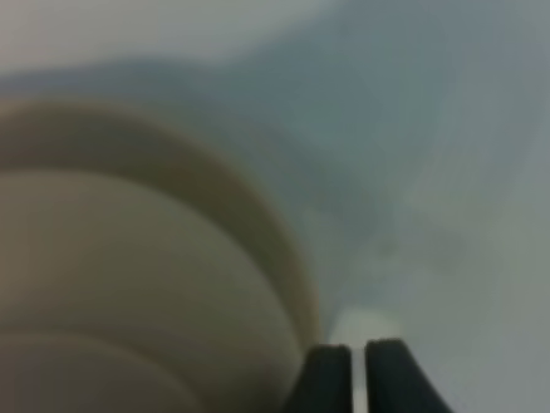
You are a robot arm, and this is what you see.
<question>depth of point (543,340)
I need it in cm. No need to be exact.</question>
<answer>Depth: 20 centimeters.</answer>
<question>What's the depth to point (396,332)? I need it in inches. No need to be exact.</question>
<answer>8 inches.</answer>
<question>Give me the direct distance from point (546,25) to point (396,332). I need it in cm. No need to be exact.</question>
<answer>Around 8 centimeters, point to point.</answer>
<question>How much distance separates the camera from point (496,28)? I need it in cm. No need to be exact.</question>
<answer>18 centimeters or so.</answer>
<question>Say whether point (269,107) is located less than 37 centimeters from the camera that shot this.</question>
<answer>yes</answer>
